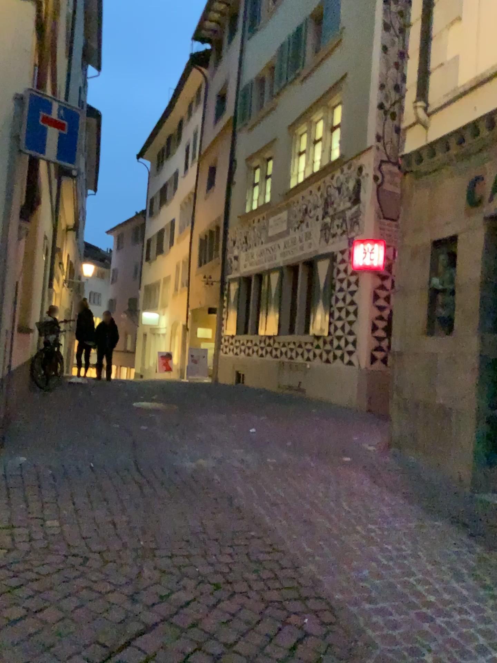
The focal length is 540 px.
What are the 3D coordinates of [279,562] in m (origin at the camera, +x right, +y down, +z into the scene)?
(0.19, 1.39, 3.18)

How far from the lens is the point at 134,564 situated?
2.91 meters

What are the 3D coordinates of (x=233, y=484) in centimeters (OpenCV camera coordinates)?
(-12, 133, 453)

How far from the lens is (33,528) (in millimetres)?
3199

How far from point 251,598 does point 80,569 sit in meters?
0.88

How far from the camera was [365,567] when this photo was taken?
3252 millimetres

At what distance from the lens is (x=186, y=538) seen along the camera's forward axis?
3338 mm

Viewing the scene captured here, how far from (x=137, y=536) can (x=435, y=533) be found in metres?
2.08

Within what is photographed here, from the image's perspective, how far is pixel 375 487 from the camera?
4.77 metres

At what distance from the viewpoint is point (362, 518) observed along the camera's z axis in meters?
4.03

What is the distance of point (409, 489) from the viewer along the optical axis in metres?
4.73

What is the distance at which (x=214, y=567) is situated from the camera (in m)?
3.01

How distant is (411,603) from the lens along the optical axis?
2887 millimetres

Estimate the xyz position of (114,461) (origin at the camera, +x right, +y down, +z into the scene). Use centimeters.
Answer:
(-116, 119, 474)
